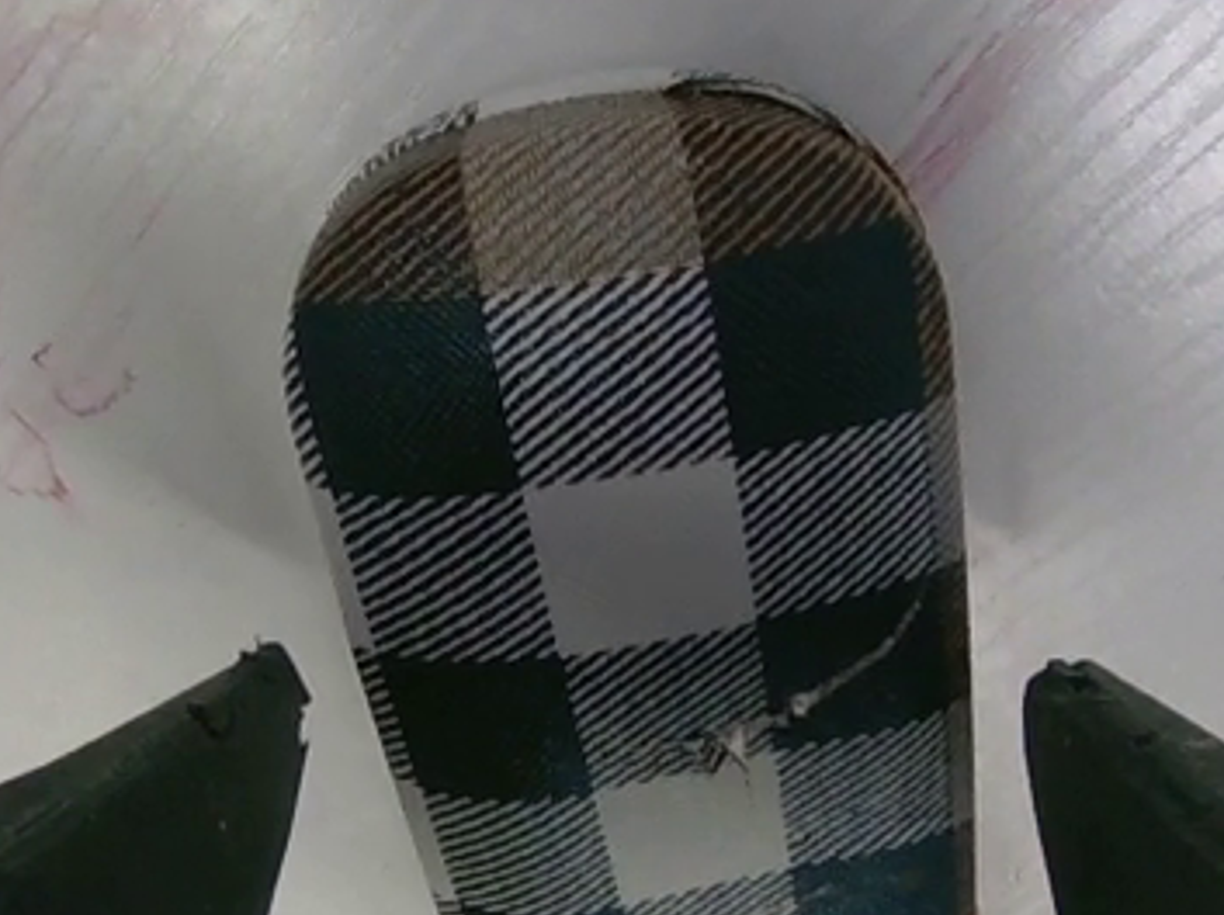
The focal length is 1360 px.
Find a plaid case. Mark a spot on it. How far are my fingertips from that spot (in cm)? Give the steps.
Where the fingertips would meet: at (668, 690), depth: about 14.9 cm
Plaid case: at (622, 389), depth: about 11.4 cm
Forward = object depth - fingertip depth = 11.4 - 14.9 = -3.5 cm
Right of the fingertips: about -0.2 cm
Down from the fingertips: about -3.0 cm
Distance = sqrt(forward^2 + right^2 + down^2) = sqrt((-3.5)^2 + (-0.2)^2 + (-3.0)^2) = 4.6 cm
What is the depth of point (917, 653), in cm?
13.1
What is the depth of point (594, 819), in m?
0.134
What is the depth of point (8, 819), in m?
0.096
